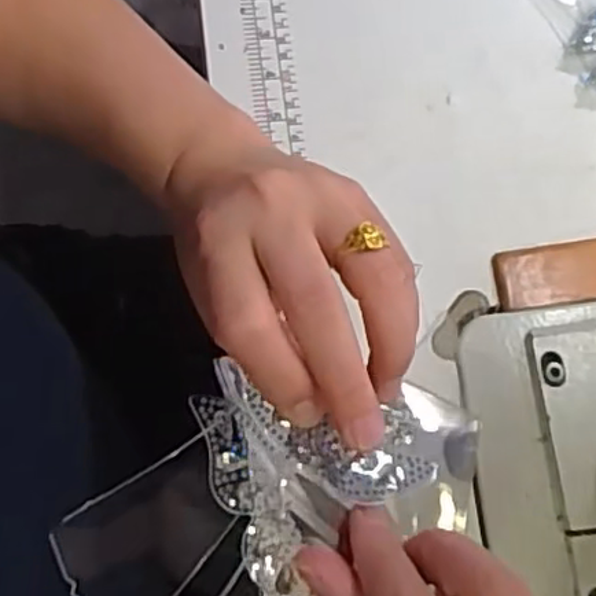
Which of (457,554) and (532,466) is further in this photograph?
(532,466)

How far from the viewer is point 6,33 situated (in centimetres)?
33.4

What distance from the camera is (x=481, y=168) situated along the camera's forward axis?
1.488 feet

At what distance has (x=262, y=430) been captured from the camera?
10.59 inches

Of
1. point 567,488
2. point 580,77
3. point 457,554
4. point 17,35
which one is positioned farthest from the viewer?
point 580,77

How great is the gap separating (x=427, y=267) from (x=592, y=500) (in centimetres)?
14.1

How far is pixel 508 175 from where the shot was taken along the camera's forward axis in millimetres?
454

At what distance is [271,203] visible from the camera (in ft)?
0.85

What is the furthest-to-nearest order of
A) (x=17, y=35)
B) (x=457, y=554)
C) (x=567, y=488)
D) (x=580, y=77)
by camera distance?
(x=580, y=77) → (x=567, y=488) → (x=17, y=35) → (x=457, y=554)

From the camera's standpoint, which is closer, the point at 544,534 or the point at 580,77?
the point at 544,534

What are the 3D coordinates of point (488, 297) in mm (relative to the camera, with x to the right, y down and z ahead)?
(103, -1, 440)

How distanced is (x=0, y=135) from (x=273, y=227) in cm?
40.4

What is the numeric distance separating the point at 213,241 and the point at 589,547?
269 mm

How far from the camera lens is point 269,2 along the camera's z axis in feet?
1.49

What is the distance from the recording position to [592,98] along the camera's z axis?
46.8cm

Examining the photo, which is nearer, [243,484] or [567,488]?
[243,484]

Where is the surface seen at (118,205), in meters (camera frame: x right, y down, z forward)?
(-0.137, -0.072, 0.611)

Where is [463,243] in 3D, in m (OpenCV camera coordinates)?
(0.091, -0.031, 0.443)

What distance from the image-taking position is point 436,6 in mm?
466

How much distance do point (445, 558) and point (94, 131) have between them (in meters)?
0.21

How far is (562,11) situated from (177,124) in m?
0.28

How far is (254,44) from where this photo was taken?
45.0 cm

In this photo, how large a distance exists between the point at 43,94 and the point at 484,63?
0.846ft
